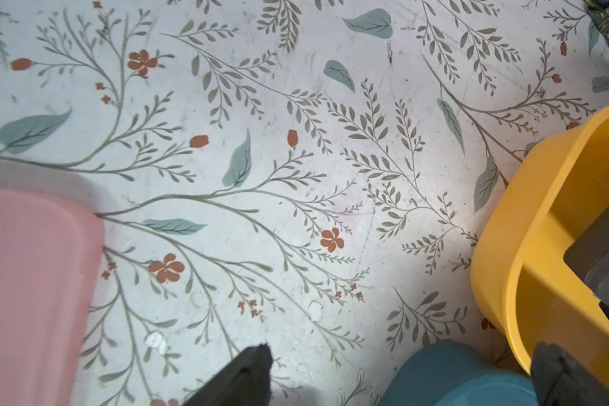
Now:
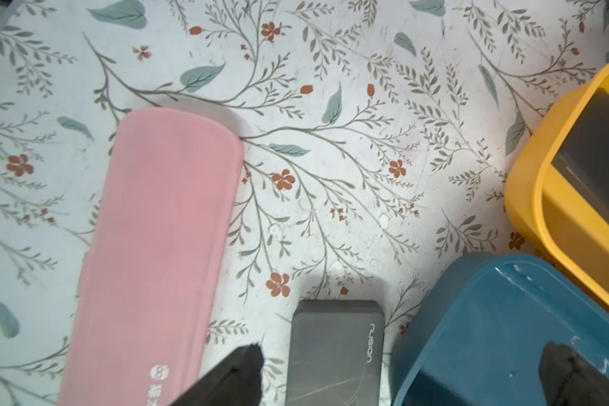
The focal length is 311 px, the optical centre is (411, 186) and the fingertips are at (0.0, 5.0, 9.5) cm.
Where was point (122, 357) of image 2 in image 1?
out of view
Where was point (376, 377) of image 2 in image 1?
out of view
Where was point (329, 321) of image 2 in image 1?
out of view
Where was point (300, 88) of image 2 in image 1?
[189, 139]
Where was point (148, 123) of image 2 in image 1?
out of view
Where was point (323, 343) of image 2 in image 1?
out of view
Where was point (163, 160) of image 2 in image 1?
out of view
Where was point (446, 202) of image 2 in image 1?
[400, 278]
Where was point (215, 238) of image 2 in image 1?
[51, 368]
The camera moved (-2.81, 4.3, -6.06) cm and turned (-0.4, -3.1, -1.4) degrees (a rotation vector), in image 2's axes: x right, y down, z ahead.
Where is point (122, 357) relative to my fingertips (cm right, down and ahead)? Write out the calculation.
In image 1: out of view, so can't triangulate
Estimated depth ≈ 20.4 cm
Right of the camera ≈ -19.0 cm
Down from the camera ≈ 10.6 cm
Offset = (right, down, depth) − fingertips = (-19.0, 10.6, 20.4) − (0.0, 5.0, 9.5) = (-19.0, 5.6, 10.9) cm
Is that point where the fingertips would close? no
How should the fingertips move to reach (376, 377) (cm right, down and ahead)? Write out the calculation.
In image 1: out of view, so can't triangulate
Estimated depth ≈ 23.0 cm
Right of the camera ≈ -2.5 cm
Down from the camera ≈ 13.3 cm
Offset = (right, down, depth) − fingertips = (-2.5, 13.3, 23.0) − (0.0, 5.0, 9.5) = (-2.5, 8.3, 13.5) cm
Is that point where the fingertips would close? no
